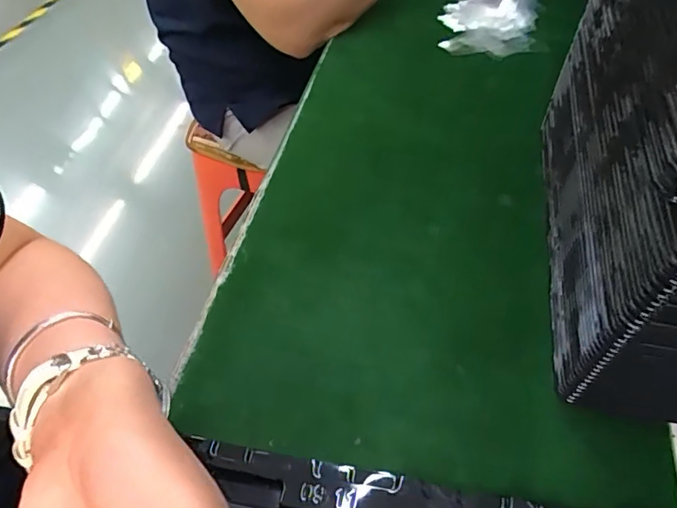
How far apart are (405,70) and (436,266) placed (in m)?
0.258

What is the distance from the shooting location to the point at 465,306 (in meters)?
0.353

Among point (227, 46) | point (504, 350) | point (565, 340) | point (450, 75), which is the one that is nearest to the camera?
point (565, 340)

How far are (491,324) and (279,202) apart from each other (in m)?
0.194

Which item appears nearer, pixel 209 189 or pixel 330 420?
pixel 330 420

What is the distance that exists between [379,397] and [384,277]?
0.094 metres

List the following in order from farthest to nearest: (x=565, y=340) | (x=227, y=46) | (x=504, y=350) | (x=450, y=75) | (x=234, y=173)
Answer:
1. (x=234, y=173)
2. (x=227, y=46)
3. (x=450, y=75)
4. (x=504, y=350)
5. (x=565, y=340)

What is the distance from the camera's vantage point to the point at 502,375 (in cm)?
31.5

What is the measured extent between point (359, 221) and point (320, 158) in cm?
8.4

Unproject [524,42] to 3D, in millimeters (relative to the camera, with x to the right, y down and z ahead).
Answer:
(206, -232, 565)

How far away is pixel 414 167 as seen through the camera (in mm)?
434

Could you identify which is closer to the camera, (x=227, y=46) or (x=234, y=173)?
(x=227, y=46)

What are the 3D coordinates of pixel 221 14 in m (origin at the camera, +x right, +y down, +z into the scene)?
(-0.149, -0.307, 0.674)

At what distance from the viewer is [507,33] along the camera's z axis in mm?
581

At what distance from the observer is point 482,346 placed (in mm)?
333

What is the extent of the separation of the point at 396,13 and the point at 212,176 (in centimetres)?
50.4

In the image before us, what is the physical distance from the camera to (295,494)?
25.3 centimetres

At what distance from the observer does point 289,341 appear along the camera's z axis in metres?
0.331

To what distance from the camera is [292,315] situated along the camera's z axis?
1.132 feet

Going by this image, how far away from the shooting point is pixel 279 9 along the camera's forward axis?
22.64 inches

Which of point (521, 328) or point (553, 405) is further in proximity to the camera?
point (521, 328)

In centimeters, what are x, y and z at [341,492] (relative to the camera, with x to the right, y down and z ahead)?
(0.2, 12.3, 25.3)
